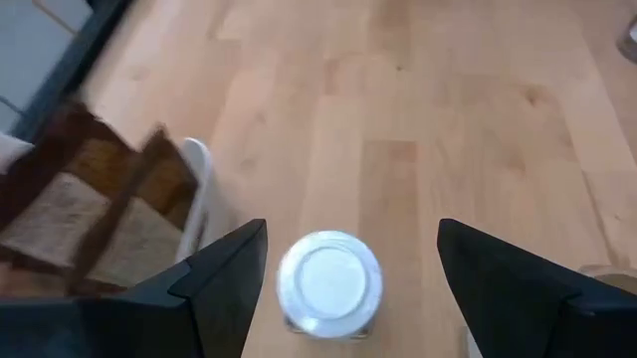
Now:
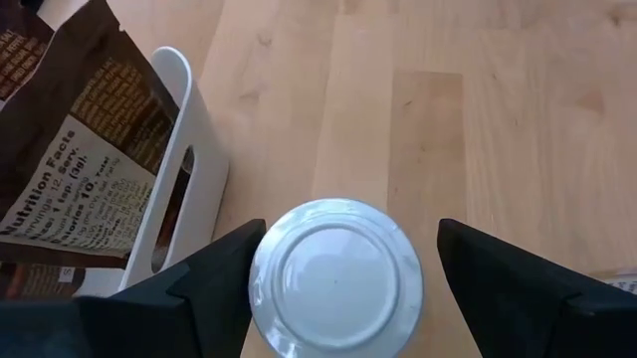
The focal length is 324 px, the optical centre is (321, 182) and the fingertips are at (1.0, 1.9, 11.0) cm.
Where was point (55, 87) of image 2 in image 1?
[132, 182]
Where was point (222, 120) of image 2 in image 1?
[226, 182]
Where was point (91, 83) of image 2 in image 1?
[149, 174]
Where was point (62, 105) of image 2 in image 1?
[133, 191]
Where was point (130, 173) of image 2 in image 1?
[167, 231]
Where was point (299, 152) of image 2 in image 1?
[288, 205]
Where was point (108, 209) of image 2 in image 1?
[152, 256]
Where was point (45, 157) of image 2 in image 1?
[119, 227]
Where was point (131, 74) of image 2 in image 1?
[172, 165]
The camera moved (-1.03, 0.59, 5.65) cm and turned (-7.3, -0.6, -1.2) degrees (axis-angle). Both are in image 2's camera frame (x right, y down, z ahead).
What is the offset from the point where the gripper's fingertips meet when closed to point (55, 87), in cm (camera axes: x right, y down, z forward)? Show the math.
In image 1: (132, 182)
Lens distortion: small
Without the rotation = (132, 182) rotated by (7.3, 0.6, 1.2) degrees = (135, 137)
Disparity in x = 135 - 55 = 80 px
Pixels from centre = 135 - 321 = -186 px
Depth = (focal length · move right - pixels from centre · move ahead) / disparity = (324 · (-1.03) - (-186) · 5.65) / 80 = (-333.72 - (-1050.9)) / 80 = 717.18 / 80 = 9.0 cm
Right of the camera ≈ -7.5 cm
Down from the camera ≈ -2.7 cm
Offset = (right, down, depth) - fingertips = (-7.5, -2.7, 9.0) - (1.0, 1.9, 11.0) = (-8.5, -4.6, -2.0) cm
Between the fingers? no
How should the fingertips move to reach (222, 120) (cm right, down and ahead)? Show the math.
In image 1: (226, 182)
Lens distortion: small
Without the rotation = (226, 182) rotated by (7.3, 0.6, 1.2) degrees = (229, 139)
Disparity in y = 139 - 120 = 19 px
Pixels from centre = 139 - 182 = -43 px
Depth = (focal length · move down - pixels from centre · move ahead) / disparity = (324 · 0.59 - (-43) · 5.65) / 19 = (191.16 - (-242.95)) / 19 = 434.11 / 19 = 22.8 cm
Right of the camera = (x - centre x) · depth / focal length = (222 - 321) · 22.8 / 324 = -7.0 cm
Down from the camera = (y - centre y) · depth / focal length = (120 - 182) · 22.8 / 324 = -4.4 cm
Offset = (right, down, depth) - fingertips = (-7.0, -4.4, 22.8) - (1.0, 1.9, 11.0) = (-8.0, -6.3, 11.8) cm
Between the fingers? no
